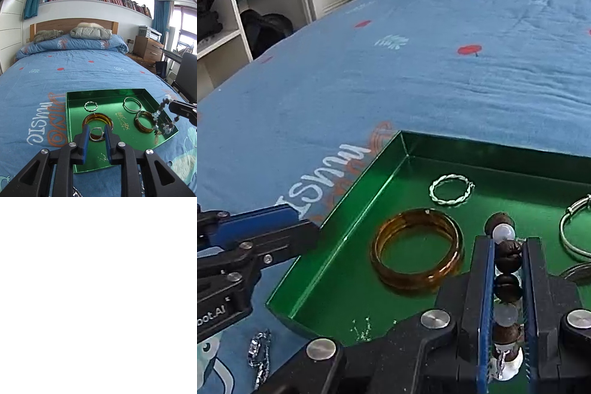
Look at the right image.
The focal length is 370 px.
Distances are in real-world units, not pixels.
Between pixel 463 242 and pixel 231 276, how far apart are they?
195mm

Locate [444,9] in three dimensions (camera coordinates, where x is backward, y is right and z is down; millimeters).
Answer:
(-807, 103, -450)

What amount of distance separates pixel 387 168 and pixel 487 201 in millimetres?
105

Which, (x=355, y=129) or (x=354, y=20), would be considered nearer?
(x=355, y=129)

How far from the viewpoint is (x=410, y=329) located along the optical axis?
0.248 ft

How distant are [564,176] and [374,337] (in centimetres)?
21.2

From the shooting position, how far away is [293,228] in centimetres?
20.0

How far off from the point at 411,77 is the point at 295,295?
15.06 inches

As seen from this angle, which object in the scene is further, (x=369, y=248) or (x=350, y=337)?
(x=369, y=248)

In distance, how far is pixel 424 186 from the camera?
355 mm

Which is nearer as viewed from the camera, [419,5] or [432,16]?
[432,16]

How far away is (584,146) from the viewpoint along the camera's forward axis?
0.34 meters

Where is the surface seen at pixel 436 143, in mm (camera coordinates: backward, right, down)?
(-361, 41, -53)

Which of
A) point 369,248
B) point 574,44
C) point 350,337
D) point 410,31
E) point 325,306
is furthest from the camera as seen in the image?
point 410,31

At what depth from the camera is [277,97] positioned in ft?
2.06

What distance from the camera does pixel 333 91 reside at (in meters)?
0.58

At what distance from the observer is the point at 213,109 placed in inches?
27.62

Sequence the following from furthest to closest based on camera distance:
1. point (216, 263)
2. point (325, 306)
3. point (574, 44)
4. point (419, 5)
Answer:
point (419, 5), point (574, 44), point (325, 306), point (216, 263)

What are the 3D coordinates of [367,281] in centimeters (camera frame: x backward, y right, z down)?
(-29.4, -2.3, 6.7)

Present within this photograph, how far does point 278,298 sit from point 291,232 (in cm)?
9.7

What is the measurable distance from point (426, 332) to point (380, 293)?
21.4 cm

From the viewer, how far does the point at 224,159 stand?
1.699 ft

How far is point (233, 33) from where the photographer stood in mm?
1239
